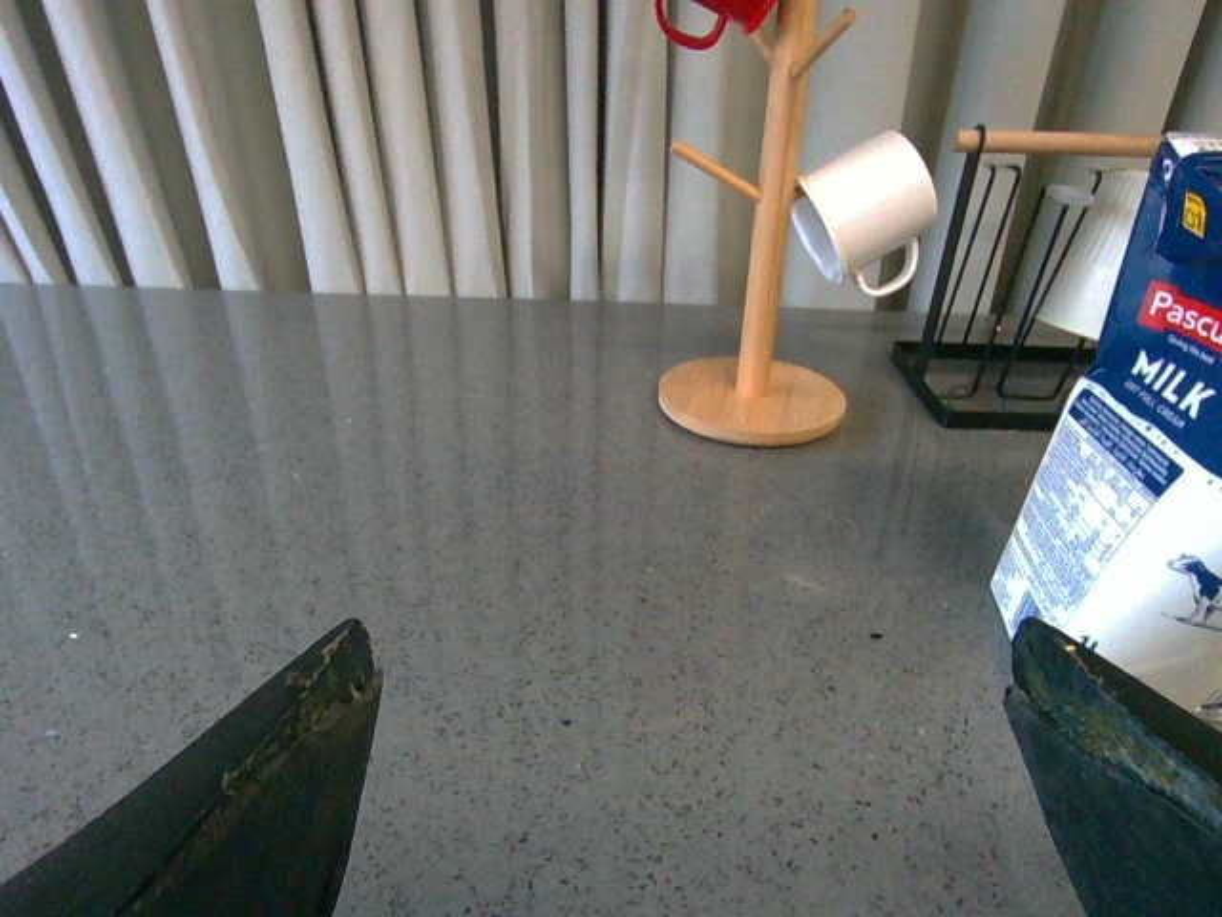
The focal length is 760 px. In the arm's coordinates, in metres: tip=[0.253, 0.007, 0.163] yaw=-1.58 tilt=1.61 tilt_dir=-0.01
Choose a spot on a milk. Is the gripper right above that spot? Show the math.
Milk: pixel (1144, 480)
Going straight down, the gripper lands: below the picture
Error right in the picture ≈ 0.175 m
Error up in the picture ≈ 0.146 m
Picture right, in the arm's axes = (cos(yaw), sin(yaw)) = (cos(-1.58), sin(-1.58)) = (-0.009, -1.000)
Picture up, in the arm's axes = (-sin(yaw), cos(yaw)) = (1.000, -0.009)
Move = error right × picture right + error up × picture up = 0.175 × (-0.009, -1.000) + 0.146 × (1.000, -0.009) = (0.144, -0.176) m
New position = tip + move = (0.253, 0.007) + (0.144, -0.176) = (0.397, -0.169) m
Distance to move = √(0.144² + (-0.176)²) = 0.227 m
Lined up (within 0.02 m)? 0.227 ≥ 0.02, so no
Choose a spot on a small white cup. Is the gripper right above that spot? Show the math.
Small white cup: pixel (863, 209)
Going straight down, the gripper lands: below the picture
Error right in the picture ≈ 0.137 m
Error up in the picture ≈ 0.376 m
Picture right, in the arm's axes = (cos(yaw), sin(yaw)) = (cos(-1.58), sin(-1.58)) = (-0.009, -1.000)
Picture up, in the arm's axes = (-sin(yaw), cos(yaw)) = (1.000, -0.009)
Move = error right × picture right + error up × picture up = 0.137 × (-0.009, -1.000) + 0.376 × (1.000, -0.009) = (0.375, -0.140) m
New position = tip + move = (0.253, 0.007) + (0.375, -0.140) = (0.628, -0.133) m
Distance to move = √(0.375² + (-0.140)²) = 0.400 m
Lined up (within 0.02 m)? 0.400 ≥ 0.02, so no
